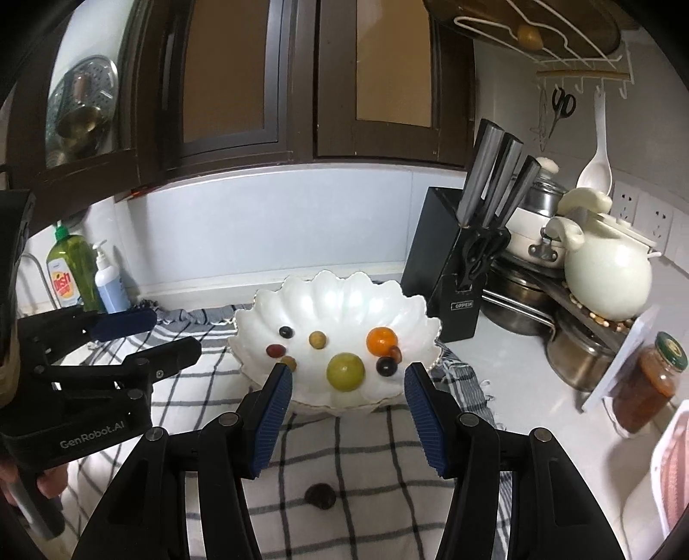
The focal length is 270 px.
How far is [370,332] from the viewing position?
1.237ft

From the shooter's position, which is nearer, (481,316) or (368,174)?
(368,174)

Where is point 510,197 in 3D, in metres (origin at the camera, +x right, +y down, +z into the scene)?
(0.206, -0.125, 0.274)

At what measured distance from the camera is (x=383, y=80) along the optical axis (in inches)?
16.06

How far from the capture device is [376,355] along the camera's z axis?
0.368m

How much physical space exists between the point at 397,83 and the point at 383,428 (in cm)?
62.0

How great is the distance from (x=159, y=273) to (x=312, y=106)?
45.0 centimetres

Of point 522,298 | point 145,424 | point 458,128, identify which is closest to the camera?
point 145,424

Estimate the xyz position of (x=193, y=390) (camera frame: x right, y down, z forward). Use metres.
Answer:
(-0.216, 0.132, 0.310)

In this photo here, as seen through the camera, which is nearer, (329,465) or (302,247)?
(329,465)

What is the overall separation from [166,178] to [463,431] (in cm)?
62.0

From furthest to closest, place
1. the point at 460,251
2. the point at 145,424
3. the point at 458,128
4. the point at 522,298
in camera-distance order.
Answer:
1. the point at 458,128
2. the point at 522,298
3. the point at 460,251
4. the point at 145,424

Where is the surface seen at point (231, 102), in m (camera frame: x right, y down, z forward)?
(-0.258, -0.430, 0.429)

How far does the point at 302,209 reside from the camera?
44.8 cm

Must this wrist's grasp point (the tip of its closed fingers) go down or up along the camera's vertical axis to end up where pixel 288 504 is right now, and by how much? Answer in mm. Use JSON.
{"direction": "down", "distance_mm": 166}

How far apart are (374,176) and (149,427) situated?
47.1 centimetres

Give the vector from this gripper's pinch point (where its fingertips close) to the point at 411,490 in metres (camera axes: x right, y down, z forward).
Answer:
(0.063, 0.159, 0.081)

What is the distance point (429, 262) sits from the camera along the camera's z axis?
38.5cm

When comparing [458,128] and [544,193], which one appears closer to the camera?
[544,193]

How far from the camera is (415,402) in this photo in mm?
98

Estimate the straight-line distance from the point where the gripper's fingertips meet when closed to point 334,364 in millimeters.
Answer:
191

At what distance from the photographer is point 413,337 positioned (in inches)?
14.70

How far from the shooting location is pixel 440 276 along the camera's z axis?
1.186 feet

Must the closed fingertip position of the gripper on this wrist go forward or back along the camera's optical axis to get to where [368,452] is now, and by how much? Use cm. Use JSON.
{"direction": "forward", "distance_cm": 12.4}

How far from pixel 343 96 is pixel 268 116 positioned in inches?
6.83

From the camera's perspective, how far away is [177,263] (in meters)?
0.444

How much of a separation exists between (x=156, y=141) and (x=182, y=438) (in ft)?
1.784
